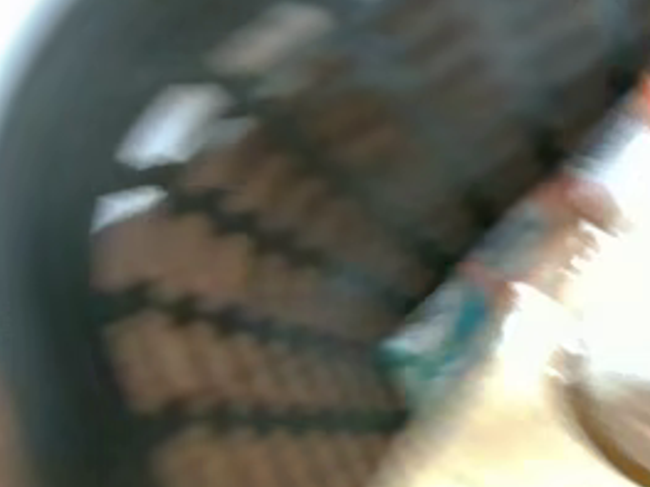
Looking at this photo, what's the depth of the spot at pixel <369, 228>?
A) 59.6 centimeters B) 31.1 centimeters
B
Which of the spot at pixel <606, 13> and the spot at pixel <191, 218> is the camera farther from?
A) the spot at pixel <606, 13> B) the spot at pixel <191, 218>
A
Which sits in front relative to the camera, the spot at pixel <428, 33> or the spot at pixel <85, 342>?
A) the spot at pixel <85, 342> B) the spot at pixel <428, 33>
A
